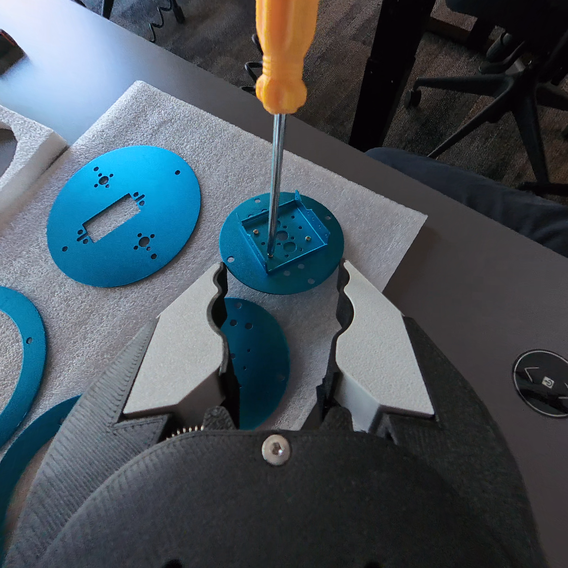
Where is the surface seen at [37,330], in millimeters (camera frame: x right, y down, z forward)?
(-166, 31, 160)

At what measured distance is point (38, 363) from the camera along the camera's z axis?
0.154 metres

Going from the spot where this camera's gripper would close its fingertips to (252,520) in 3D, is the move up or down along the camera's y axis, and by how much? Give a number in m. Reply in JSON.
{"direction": "down", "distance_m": 0.055}

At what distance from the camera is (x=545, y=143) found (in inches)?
37.64

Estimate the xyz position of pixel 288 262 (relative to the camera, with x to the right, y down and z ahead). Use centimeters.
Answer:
(0.3, -1.3, 14.1)

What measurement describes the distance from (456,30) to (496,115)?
1.887 feet

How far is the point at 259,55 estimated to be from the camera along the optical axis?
1215 millimetres

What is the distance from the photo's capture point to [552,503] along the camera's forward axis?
11.7 cm

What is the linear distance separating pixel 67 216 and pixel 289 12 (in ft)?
0.682

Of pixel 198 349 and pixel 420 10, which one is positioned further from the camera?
pixel 420 10

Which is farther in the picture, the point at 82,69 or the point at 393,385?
the point at 82,69

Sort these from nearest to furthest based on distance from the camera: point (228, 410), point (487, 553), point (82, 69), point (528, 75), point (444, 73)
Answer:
point (487, 553), point (228, 410), point (82, 69), point (528, 75), point (444, 73)

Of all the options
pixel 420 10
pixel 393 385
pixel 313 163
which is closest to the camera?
pixel 393 385

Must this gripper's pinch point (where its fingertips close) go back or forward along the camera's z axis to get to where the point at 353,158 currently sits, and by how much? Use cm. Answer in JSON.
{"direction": "forward", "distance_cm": 2.9}

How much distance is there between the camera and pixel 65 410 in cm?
14.4

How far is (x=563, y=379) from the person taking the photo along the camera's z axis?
13.1 centimetres

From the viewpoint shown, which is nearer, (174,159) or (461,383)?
(461,383)

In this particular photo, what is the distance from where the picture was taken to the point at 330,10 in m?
1.263

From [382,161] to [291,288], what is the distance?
0.355m

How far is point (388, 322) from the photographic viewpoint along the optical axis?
0.088m

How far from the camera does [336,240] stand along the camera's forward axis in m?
0.150

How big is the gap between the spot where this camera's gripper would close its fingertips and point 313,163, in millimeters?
85

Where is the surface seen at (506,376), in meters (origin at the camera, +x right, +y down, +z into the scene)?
(0.125, 0.052, 0.134)

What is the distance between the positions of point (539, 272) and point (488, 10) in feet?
2.844

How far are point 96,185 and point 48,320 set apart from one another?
10.8 cm

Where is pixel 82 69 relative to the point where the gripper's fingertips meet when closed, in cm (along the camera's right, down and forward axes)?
(-20.0, -19.9, 8.5)

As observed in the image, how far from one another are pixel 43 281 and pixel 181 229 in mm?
106
